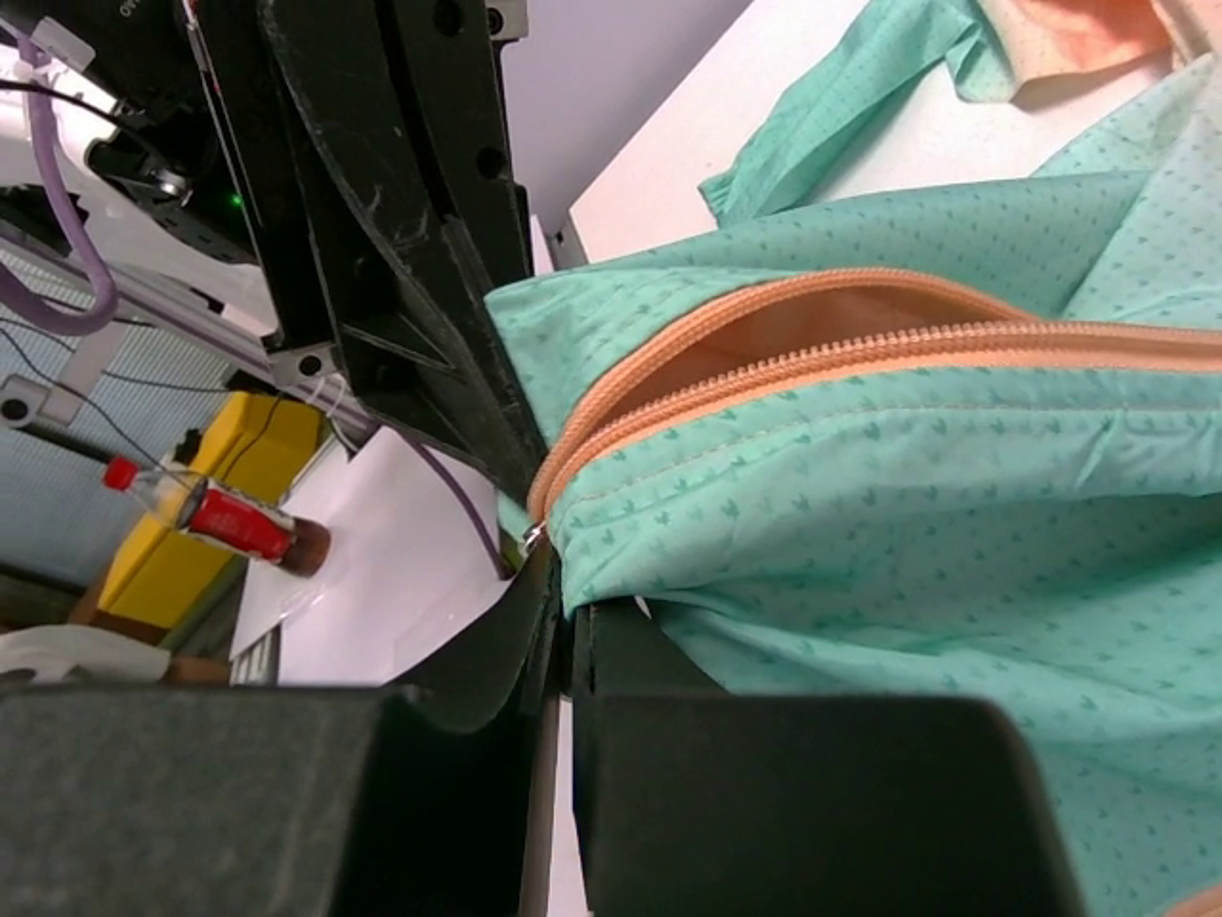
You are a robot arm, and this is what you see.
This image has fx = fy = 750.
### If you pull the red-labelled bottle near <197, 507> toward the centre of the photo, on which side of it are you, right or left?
Right

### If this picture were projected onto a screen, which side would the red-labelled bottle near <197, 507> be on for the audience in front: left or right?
Left

